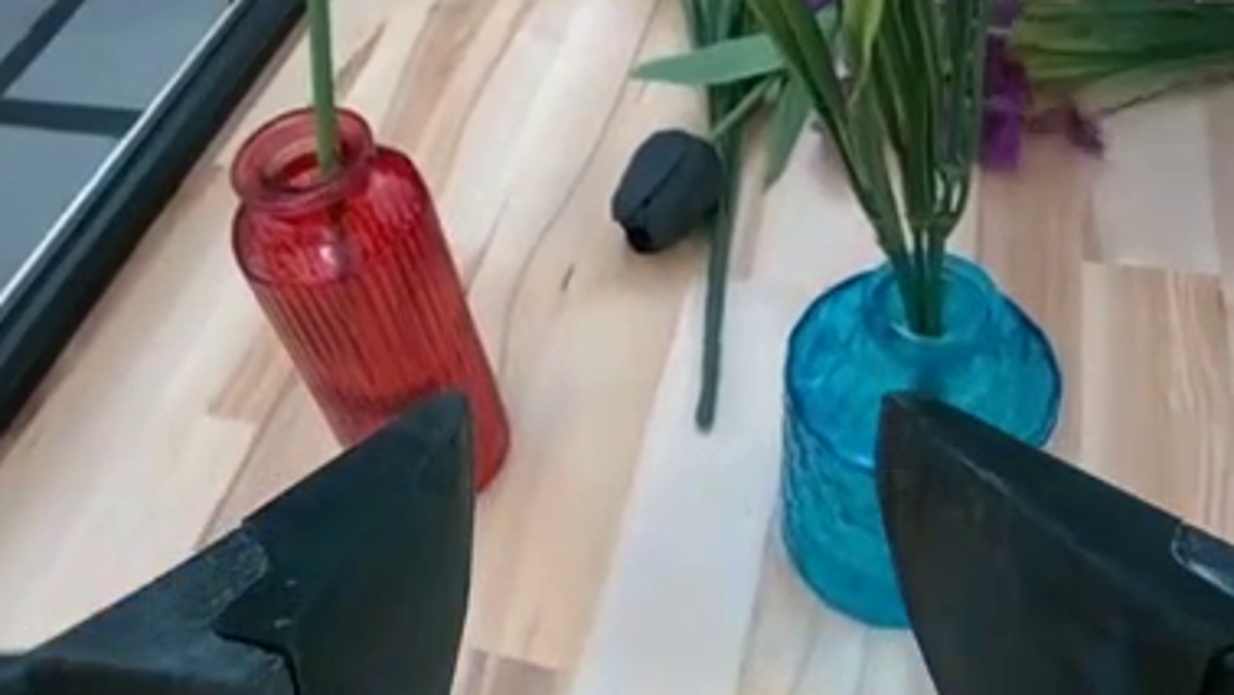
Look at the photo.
Hey, how wide's the small dark bud? Give it in centimetres.

3.3 cm

Need the farther of the blue vase at (x=984, y=367) and the small dark bud from the camera.

The small dark bud

How far into the scene is the red vase at (x=341, y=236), counting from the camera? Give it in centimetres.

25.9 cm

